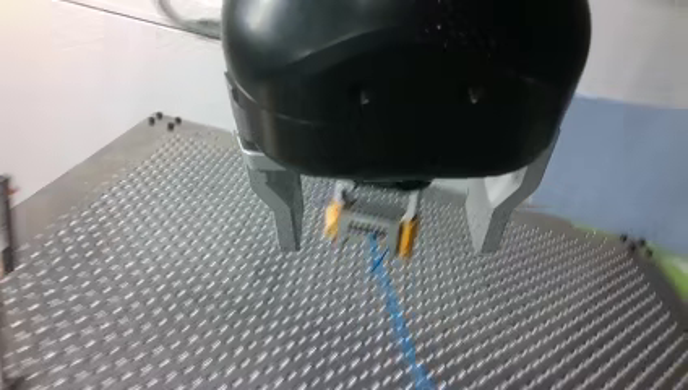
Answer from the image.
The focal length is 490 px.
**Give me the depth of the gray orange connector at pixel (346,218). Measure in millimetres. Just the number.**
347

